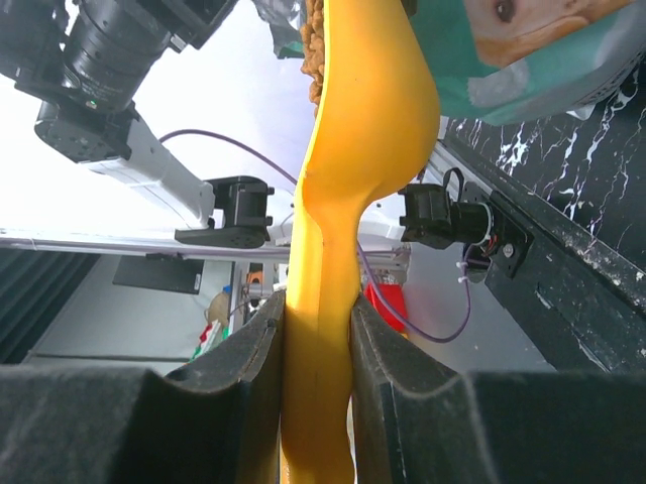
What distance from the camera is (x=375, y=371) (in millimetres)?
76

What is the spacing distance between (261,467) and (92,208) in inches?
36.26

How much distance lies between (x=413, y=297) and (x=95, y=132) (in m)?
0.723

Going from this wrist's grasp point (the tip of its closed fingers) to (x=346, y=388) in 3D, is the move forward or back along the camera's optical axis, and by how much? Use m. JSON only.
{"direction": "back", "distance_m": 0.034}

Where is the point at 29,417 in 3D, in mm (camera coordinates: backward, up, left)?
(-31, -14, 23)

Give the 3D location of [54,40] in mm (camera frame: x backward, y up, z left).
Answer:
(-281, 148, 194)

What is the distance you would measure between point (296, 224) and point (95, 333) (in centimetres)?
375.8

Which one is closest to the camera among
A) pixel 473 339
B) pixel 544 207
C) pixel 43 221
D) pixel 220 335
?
pixel 544 207

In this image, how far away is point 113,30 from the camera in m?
0.269

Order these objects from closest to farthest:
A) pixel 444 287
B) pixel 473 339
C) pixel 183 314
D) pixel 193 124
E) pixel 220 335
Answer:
pixel 473 339 → pixel 444 287 → pixel 193 124 → pixel 220 335 → pixel 183 314

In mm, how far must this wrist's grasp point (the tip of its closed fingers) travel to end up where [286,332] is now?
32

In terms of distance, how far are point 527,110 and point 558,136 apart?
0.225 meters

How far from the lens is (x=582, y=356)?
412mm

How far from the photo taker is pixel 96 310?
3.432 meters

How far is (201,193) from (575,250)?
0.459 m

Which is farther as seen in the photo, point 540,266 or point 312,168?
point 540,266

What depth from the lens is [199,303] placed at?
3.597 meters

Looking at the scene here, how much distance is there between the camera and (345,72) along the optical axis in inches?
4.86

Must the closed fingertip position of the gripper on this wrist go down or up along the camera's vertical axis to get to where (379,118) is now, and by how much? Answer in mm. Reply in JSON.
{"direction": "up", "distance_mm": 60}

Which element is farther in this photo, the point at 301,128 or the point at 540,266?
the point at 301,128

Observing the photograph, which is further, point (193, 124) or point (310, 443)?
point (193, 124)

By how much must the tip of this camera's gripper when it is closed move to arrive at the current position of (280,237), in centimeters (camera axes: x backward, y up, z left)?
(-42.1, 3.2, 6.1)

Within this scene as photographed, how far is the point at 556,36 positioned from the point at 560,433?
0.843 feet

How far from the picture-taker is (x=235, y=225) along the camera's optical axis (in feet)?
1.740

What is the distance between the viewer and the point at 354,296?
0.411ft

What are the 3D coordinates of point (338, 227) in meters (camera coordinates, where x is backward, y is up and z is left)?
(-0.126, 0.006, -0.005)

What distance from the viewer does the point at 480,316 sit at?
2.012ft
